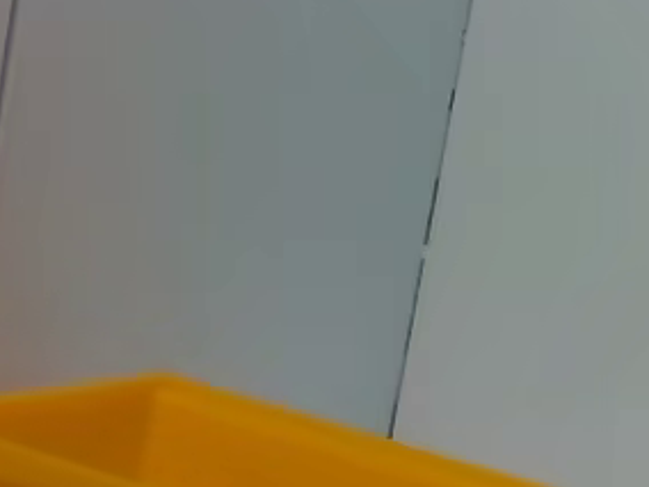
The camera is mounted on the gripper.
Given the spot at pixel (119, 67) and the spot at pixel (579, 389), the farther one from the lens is the spot at pixel (579, 389).
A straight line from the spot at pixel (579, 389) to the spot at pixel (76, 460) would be 0.415 m long.
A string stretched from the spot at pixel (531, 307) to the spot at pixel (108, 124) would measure 0.373 m.
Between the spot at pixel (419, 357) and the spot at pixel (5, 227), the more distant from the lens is the spot at pixel (419, 357).
